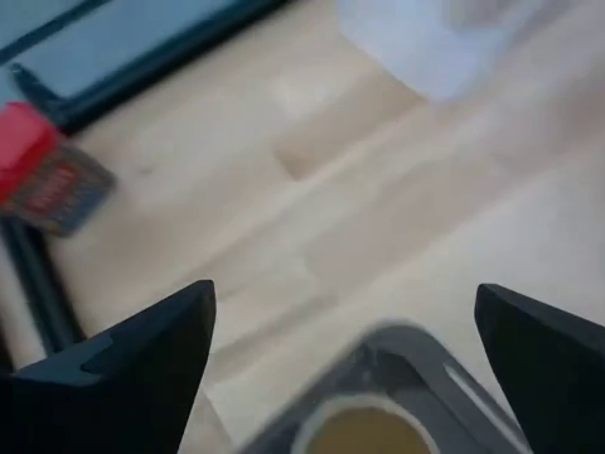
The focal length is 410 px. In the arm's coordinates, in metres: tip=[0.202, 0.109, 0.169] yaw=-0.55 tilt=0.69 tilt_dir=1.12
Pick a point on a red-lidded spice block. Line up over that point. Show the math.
Red-lidded spice block: at (19, 172)
Where the gripper would land: (337, 347)
Error right in the picture ≈ -0.192 m
Error up in the picture ≈ 0.101 m
Picture right, in the arm's axes = (cos(yaw), sin(yaw)) = (cos(-0.55), sin(-0.55)) = (0.853, -0.523)
Picture up, in the arm's axes = (-sin(yaw), cos(yaw)) = (0.523, 0.853)
Move = error right × picture right + error up × picture up = -0.192 × (0.853, -0.523) + 0.101 × (0.523, 0.853) = (-0.111, 0.187) m
New position = tip + move = (0.202, 0.109) + (-0.111, 0.187) = (0.091, 0.296) m
Distance to move = √((-0.111)² + 0.187²) = 0.217 m
Lined up already (within 0.02 m)? 0.217 ≥ 0.02, so no
